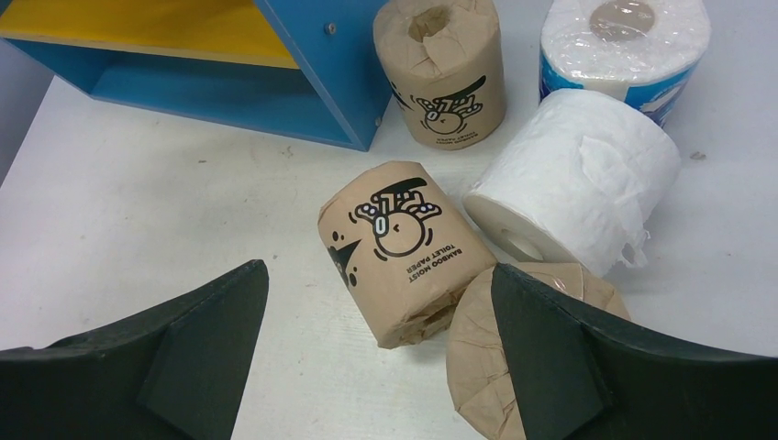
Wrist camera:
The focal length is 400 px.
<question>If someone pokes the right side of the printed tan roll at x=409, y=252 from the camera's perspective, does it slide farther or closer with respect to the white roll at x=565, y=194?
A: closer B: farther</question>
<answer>B</answer>
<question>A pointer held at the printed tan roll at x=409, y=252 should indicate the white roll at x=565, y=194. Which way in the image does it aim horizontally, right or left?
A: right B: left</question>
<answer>A</answer>
